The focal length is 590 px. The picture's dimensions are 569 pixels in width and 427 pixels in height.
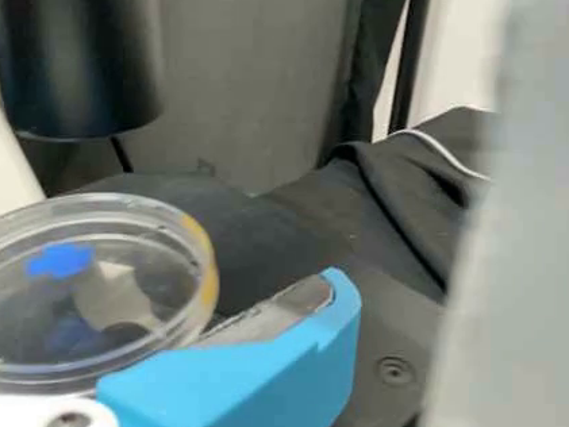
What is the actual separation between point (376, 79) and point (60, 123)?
0.91m

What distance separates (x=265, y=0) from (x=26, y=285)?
2.444ft

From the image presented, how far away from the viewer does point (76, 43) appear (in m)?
0.14

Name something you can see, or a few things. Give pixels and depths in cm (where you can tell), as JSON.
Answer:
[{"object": "black microscope cylinder", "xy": [62, 7], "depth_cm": 13.8}, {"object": "clear petri dish", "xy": [70, 291]}, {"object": "black microscope stage", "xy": [365, 334]}]

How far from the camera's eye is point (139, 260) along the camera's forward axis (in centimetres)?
21.9

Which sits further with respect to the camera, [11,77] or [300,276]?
[300,276]

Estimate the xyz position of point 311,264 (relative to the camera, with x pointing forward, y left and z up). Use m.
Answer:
(0.241, -0.011, -0.021)

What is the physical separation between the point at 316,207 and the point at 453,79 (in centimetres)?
43.6

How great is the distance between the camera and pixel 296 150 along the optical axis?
1.01 meters

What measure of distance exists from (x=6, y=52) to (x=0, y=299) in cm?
9.0

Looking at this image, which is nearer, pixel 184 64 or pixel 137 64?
pixel 137 64

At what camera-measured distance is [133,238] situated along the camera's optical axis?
227mm

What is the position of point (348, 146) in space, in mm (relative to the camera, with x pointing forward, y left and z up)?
(749, -80, 85)

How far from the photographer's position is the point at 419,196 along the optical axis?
25.89 inches

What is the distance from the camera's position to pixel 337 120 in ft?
3.40

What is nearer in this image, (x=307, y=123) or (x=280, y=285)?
(x=280, y=285)

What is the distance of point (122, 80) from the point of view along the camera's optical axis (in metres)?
0.15

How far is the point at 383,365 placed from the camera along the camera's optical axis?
19.5 centimetres
